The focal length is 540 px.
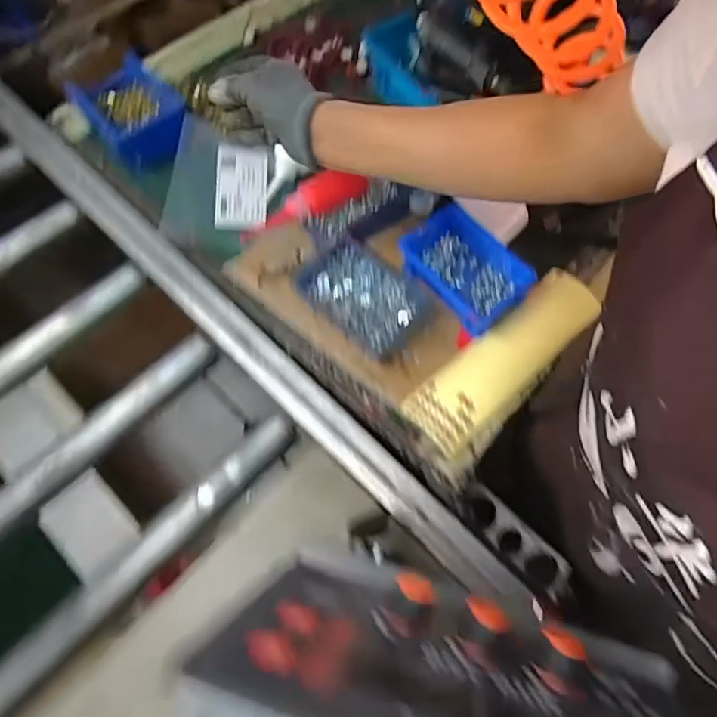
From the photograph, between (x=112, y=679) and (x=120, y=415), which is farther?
(x=120, y=415)

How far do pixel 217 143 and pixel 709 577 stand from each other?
2.282 feet

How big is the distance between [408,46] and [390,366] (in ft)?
1.563

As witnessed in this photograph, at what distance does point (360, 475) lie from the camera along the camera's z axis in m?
0.605

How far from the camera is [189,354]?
2.306 ft

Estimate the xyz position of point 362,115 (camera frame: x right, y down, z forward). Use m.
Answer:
(0.004, -0.199, 0.423)

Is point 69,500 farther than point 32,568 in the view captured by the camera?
No

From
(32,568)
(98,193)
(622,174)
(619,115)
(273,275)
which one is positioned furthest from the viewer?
(32,568)

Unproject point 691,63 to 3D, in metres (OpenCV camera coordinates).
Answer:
(0.151, -0.134, 0.209)

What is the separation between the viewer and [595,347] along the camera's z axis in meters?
0.279

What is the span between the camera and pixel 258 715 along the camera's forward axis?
0.206 meters

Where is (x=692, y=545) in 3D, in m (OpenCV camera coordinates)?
(0.138, 0.077, 0.211)

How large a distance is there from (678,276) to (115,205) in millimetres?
758

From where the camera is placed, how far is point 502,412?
584 millimetres

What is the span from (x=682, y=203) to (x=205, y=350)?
0.594 m

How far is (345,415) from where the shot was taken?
642 millimetres

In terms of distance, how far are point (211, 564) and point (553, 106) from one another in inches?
20.75

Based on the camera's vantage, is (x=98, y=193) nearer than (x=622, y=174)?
No

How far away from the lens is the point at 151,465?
3.944 ft

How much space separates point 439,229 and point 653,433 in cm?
47.5

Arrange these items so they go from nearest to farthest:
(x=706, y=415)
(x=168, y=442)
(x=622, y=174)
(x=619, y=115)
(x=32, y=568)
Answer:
(x=706, y=415), (x=619, y=115), (x=622, y=174), (x=168, y=442), (x=32, y=568)

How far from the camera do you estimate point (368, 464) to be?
610 millimetres

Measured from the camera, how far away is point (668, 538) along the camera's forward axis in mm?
228
